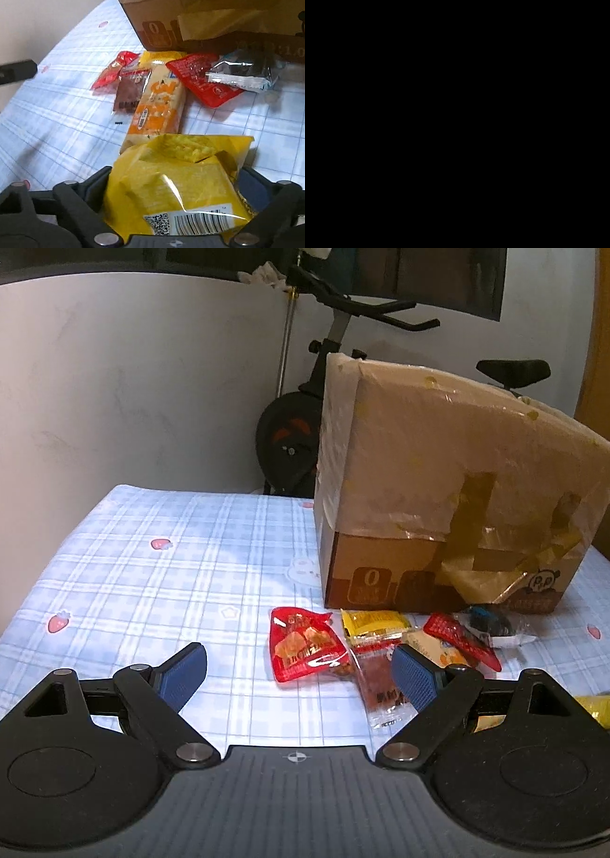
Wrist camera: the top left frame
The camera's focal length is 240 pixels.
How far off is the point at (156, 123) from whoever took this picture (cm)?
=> 22.9 centimeters
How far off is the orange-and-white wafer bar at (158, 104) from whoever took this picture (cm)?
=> 24.1 centimeters
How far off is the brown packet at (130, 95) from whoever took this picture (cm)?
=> 28.4 centimeters
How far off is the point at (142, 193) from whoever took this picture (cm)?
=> 10.9 centimeters
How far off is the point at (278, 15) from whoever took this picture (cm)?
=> 18.9 centimeters
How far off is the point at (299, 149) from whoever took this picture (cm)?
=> 17.2 centimeters
